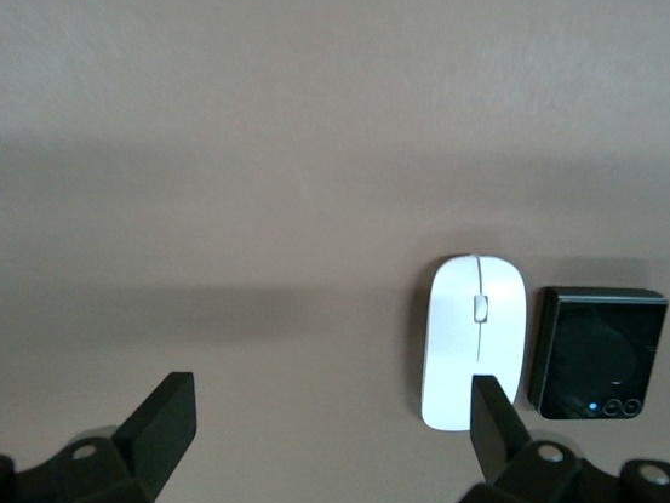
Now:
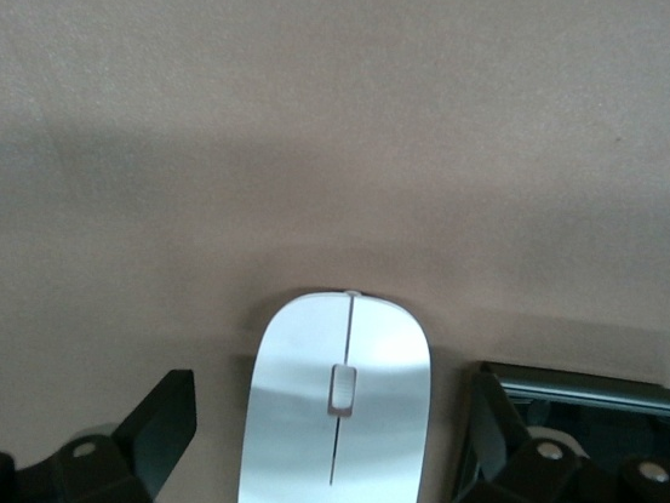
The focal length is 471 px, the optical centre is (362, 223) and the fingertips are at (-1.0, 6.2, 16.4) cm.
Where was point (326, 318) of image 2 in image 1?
[466, 270]
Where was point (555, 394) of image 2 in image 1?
[589, 298]
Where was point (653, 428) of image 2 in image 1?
[643, 311]
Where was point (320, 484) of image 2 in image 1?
[472, 361]
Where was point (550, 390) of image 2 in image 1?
[586, 297]
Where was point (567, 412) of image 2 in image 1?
[596, 308]
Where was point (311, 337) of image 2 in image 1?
[460, 282]
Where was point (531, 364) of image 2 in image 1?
[573, 285]
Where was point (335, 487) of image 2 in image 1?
[480, 362]
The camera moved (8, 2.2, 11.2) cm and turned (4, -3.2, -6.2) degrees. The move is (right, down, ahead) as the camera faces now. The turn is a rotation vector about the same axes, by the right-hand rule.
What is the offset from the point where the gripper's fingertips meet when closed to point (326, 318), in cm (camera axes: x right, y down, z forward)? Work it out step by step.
Same point in image 1: (466, 270)
Lens distortion: small
With the camera's turn undone = (466, 270) rotated by (-4, 3.2, 6.2) degrees = (487, 317)
Disparity in x = 487 - 326 = 161 px
Pixels from centre = 487 - 362 = 125 px
Depth = (focal length * move right - pixels from centre * move ahead) / disparity = (471 * 8 - 125 * 11.2) / 161 = (3768 - 1400) / 161 = 2368 / 161 = 14.7 cm
Right of the camera = (x - centre x) * depth / focal length = (326 - 362) * 14.7 / 471 = -1.1 cm
Down from the camera = (y - centre y) * depth / focal length = (318 - 223) * 14.7 / 471 = 3.0 cm
From the fingertips = (right, down, depth) - fingertips = (-1.1, 3.0, 14.7) - (-1.0, 6.2, 16.4) = (-0.1, -3.2, -1.7) cm
Between the fingers? no
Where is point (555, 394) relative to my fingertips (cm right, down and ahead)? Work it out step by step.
Same point in image 1: (589, 298)
Lens distortion: small
With the camera's turn undone = (589, 298) rotated by (-4, 3.2, 6.2) degrees = (614, 362)
Disparity in x = 614 - 555 = 59 px
Pixels from centre = 614 - 362 = 252 px
Depth = (focal length * move right - pixels from centre * move ahead) / disparity = (471 * 8 - 252 * 11.2) / 59 = (3768 - 2822.4) / 59 = 945.6 / 59 = 16.0 cm
Right of the camera = (x - centre x) * depth / focal length = (555 - 362) * 16.0 / 471 = 6.6 cm
Down from the camera = (y - centre y) * depth / focal length = (394 - 223) * 16.0 / 471 = 5.8 cm
From the fingertips = (right, down, depth) - fingertips = (6.6, 5.8, 16.0) - (-1.0, 6.2, 16.4) = (7.6, -0.4, -0.4) cm
Between the fingers? no
